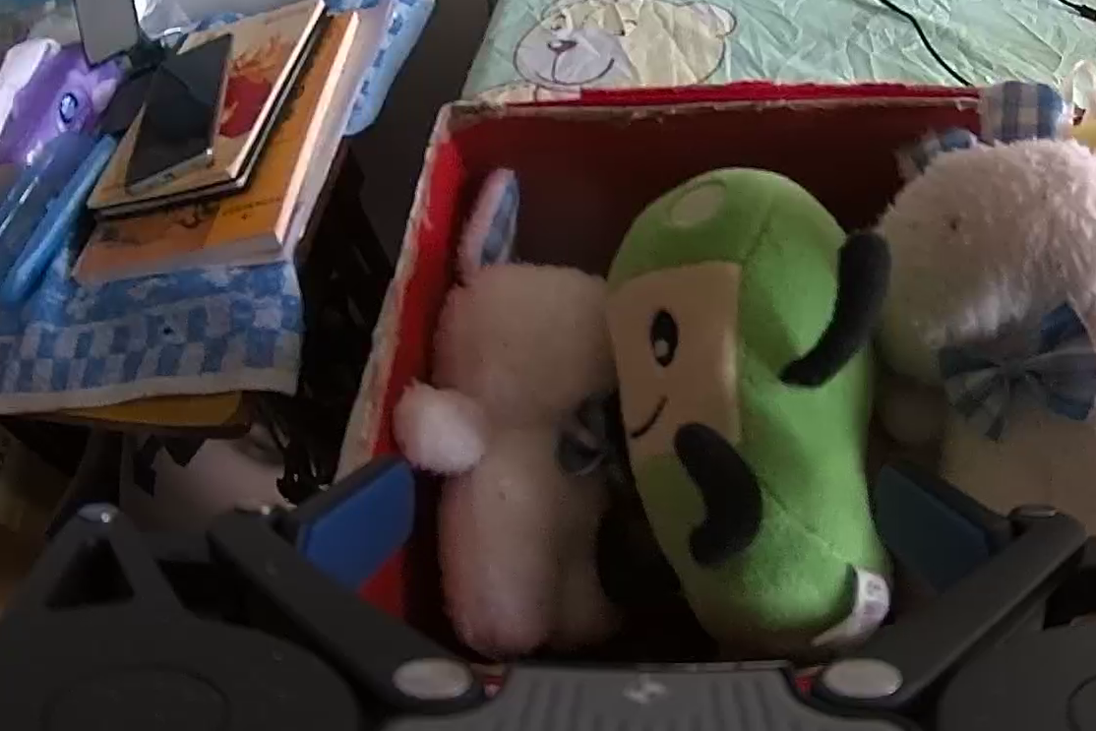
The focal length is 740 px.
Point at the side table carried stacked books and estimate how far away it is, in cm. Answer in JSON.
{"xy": [254, 146], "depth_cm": 42.1}
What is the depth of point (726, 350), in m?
0.167
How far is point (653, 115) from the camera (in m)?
0.249
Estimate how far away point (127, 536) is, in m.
0.072
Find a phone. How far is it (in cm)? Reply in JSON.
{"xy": [180, 116], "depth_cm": 42.5}
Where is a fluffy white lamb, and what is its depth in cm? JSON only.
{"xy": [1032, 263], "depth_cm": 15.0}
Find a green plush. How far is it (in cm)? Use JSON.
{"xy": [747, 380], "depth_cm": 16.4}
